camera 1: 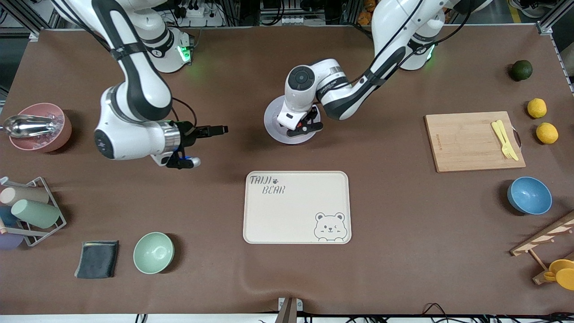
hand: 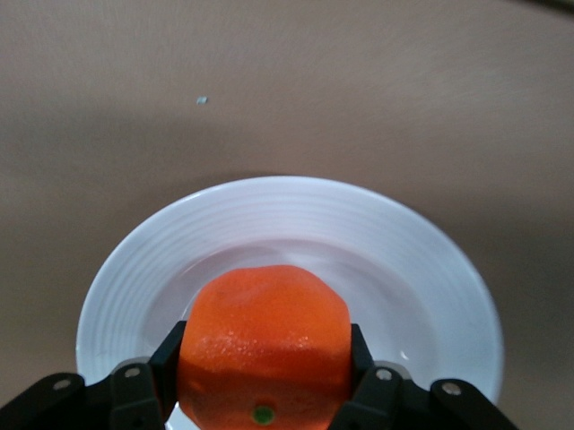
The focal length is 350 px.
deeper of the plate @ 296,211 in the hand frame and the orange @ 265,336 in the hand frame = The plate.
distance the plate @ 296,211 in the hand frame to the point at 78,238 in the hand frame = 12.6 centimetres.
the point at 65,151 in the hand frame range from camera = 17.9 centimetres.
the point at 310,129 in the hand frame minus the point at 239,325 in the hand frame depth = 5.0 centimetres.
